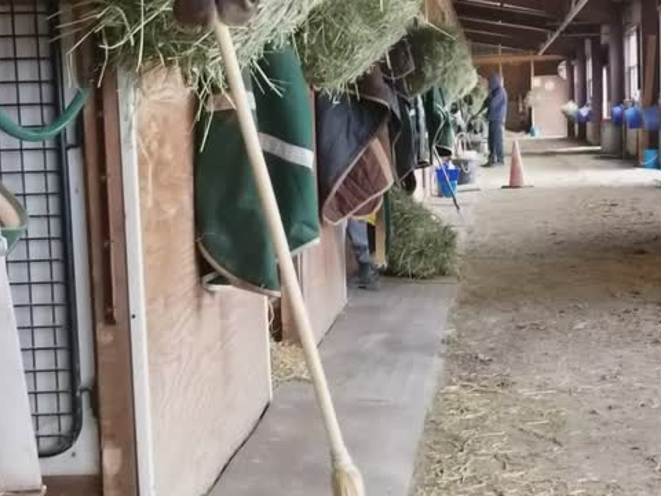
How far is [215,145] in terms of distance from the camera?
2324 millimetres

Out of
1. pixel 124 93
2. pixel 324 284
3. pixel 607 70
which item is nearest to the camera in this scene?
pixel 124 93

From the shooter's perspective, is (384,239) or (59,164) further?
(384,239)

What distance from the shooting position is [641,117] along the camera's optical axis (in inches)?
588

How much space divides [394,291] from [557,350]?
127cm

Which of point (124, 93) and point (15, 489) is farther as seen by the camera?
point (124, 93)

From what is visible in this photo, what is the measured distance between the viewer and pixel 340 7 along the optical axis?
278 centimetres

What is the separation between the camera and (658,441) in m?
2.97

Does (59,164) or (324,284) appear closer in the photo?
(59,164)

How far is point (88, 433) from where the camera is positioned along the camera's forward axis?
6.66 ft

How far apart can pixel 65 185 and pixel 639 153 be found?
1416 centimetres

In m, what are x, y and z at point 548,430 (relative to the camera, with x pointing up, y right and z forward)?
(-0.52, 0.62, 3.10)

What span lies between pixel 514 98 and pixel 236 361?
27102 millimetres

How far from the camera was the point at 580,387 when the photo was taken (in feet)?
11.6

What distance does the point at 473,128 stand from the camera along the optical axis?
14.4 metres

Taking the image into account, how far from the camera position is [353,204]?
3757 millimetres

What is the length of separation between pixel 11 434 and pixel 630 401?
2.43 meters

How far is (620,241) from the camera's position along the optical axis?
6992 mm

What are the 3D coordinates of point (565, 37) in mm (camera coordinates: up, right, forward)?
(4618, 5163, 24003)

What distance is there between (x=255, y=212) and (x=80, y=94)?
532 mm

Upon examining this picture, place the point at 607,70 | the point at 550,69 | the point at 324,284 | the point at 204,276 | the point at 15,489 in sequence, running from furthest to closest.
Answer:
the point at 550,69 > the point at 607,70 > the point at 324,284 > the point at 204,276 > the point at 15,489

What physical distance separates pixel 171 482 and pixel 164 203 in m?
0.56

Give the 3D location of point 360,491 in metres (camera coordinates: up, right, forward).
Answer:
(-0.31, 0.04, 1.41)
